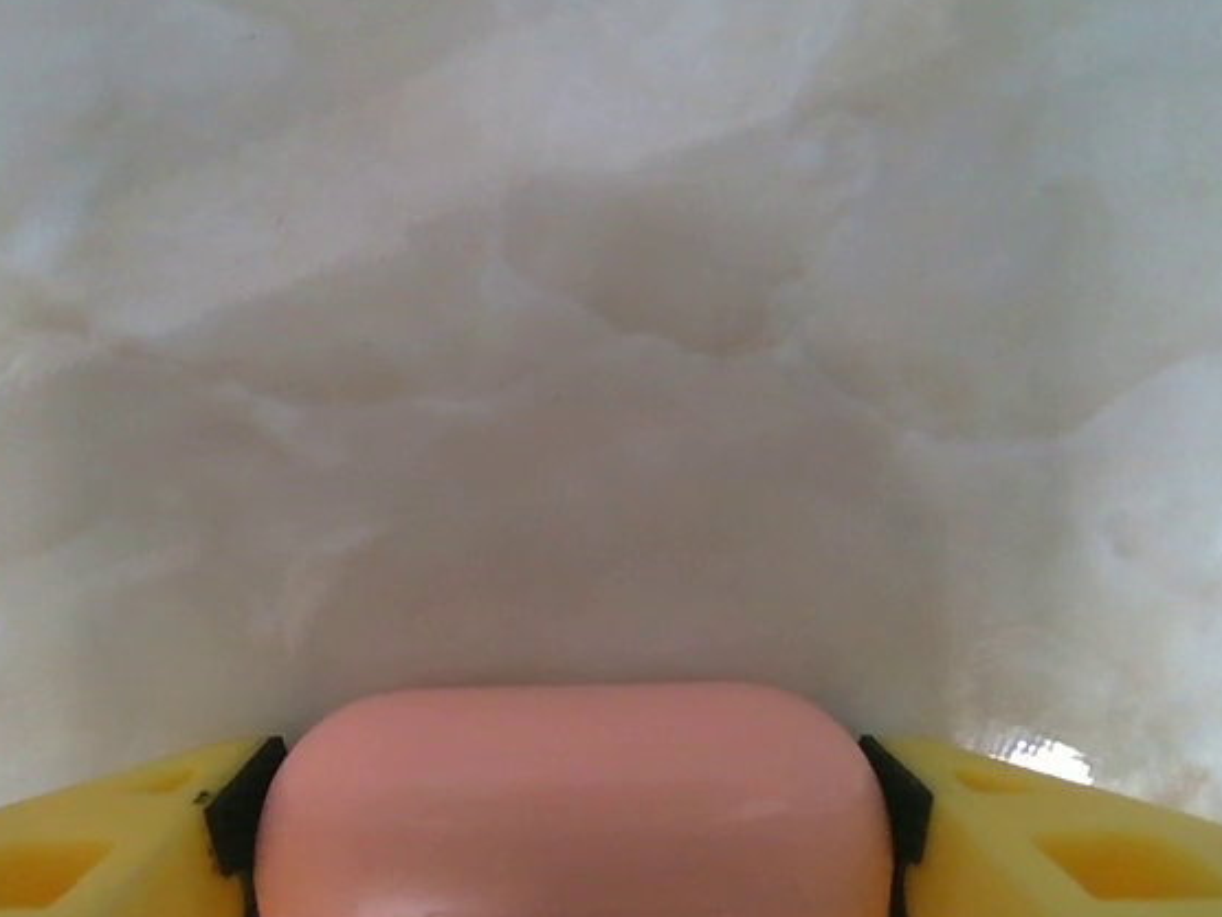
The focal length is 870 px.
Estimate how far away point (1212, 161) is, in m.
0.08
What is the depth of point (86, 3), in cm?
7.9
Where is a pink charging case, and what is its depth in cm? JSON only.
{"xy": [581, 827], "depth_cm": 7.2}
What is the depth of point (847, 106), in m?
0.08
